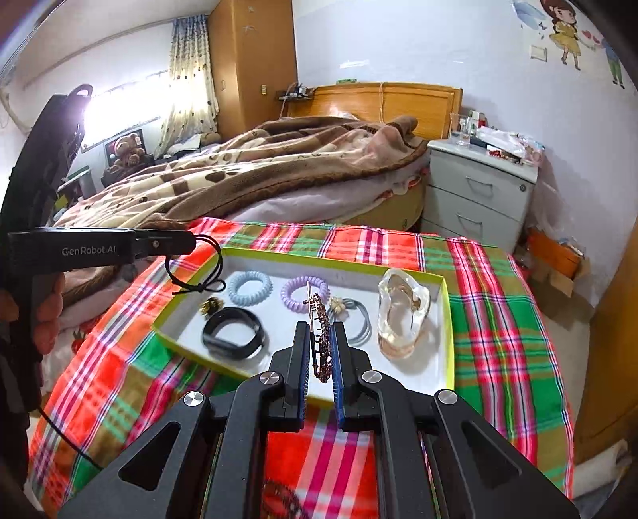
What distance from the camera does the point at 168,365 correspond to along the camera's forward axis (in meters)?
0.203

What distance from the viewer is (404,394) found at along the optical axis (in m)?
0.064

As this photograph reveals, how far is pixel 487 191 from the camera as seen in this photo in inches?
24.61

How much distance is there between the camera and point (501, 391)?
15.4 centimetres

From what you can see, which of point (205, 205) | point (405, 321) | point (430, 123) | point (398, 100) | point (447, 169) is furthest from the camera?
point (398, 100)

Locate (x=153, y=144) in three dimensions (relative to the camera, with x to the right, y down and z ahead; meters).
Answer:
(-1.565, -1.184, 1.747)

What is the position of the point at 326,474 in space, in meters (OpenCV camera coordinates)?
(0.007, 0.146, 0.129)

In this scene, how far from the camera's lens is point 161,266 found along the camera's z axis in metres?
0.330

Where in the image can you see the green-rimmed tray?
(449,303)

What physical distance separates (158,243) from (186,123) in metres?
2.595

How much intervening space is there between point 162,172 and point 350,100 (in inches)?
48.06

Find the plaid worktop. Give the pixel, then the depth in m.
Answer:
(499, 279), 0.266 m

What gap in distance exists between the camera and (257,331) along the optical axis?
0.705 ft

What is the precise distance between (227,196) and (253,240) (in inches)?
9.87

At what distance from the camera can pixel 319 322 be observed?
5.21 inches

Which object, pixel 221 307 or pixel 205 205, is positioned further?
pixel 205 205

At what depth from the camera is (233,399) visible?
0.209 ft

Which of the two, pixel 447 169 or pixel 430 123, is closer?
pixel 447 169

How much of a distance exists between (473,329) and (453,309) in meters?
0.036

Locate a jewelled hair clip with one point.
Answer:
[322, 339]
